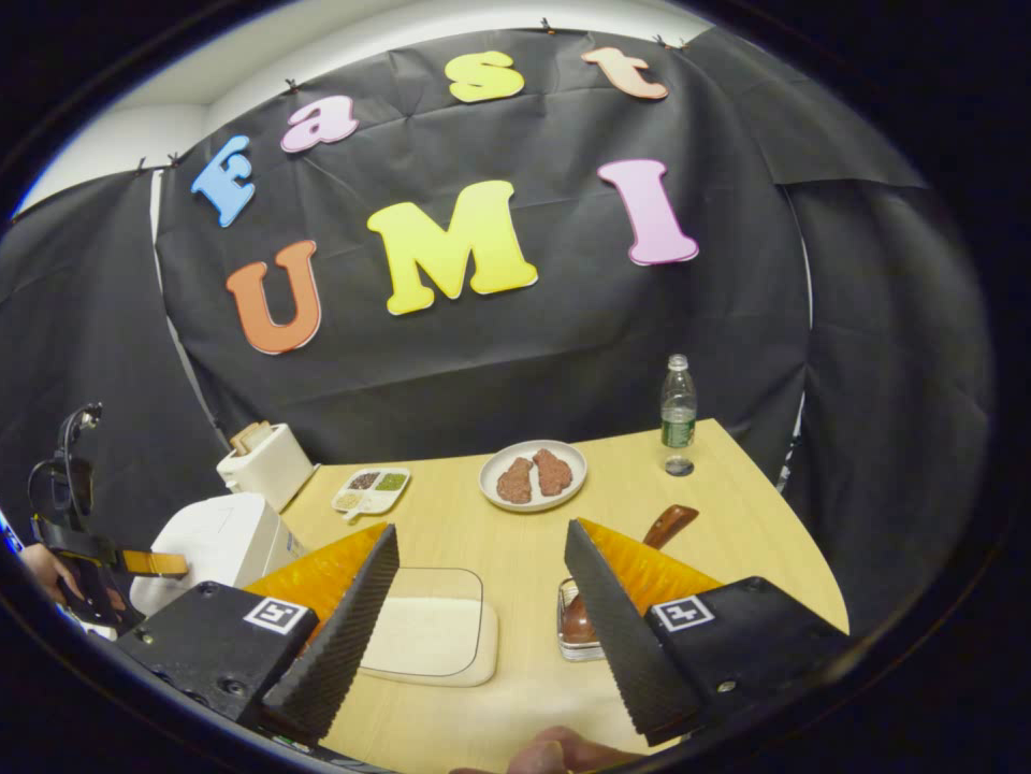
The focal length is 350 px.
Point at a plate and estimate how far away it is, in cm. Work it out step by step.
Pixel: (521, 449)
Edges: (479, 480), (587, 471)
Size in the image = sqrt((587 - 479)**2 + (480 - 471)**2) = 108 px
True size ~ 20.0 cm
Distance = focal length * true size / size in the image = 350 * 20.0 / 108 = 64.8 cm
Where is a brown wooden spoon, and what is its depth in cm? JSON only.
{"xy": [578, 632], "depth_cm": 23.7}
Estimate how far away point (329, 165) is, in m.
0.651
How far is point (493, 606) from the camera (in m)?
0.360
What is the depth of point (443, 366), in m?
0.798
